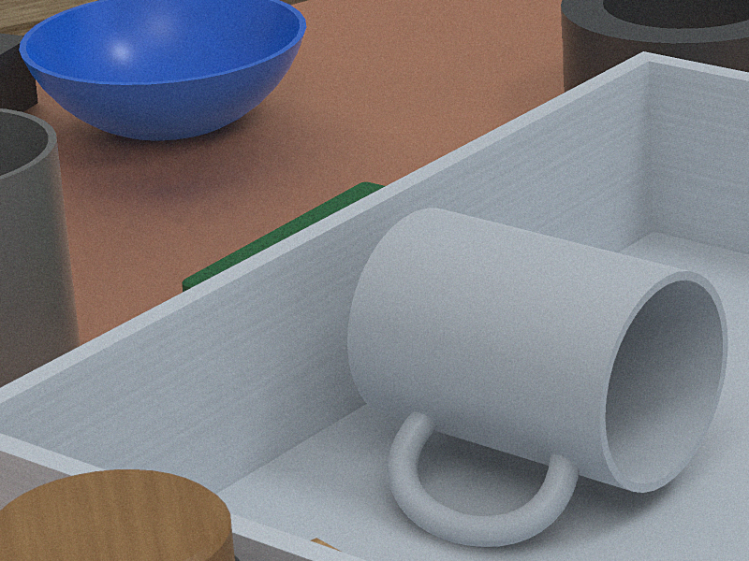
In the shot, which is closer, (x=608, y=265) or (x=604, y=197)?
(x=608, y=265)

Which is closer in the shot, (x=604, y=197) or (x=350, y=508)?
(x=350, y=508)

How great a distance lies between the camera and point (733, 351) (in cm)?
106.3

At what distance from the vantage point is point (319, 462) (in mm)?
1003

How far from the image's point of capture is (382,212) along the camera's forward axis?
102.5 centimetres

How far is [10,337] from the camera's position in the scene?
3.465 ft

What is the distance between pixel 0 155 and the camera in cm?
110.5

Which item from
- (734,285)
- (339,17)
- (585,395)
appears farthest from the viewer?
(339,17)

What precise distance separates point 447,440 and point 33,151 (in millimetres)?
201

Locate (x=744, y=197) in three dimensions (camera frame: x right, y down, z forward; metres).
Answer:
(0.143, -0.032, 1.131)

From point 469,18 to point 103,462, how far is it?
540mm

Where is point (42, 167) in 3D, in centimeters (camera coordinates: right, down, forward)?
(-11.9, -4.0, 105.0)

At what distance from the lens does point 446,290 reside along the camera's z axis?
951mm

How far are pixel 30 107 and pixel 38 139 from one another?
0.268 metres

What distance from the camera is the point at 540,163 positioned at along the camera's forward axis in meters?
1.095

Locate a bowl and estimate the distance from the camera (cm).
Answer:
(163, 55), 136.4 cm

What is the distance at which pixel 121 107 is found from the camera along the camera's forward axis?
49.87 inches

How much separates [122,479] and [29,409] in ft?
0.457
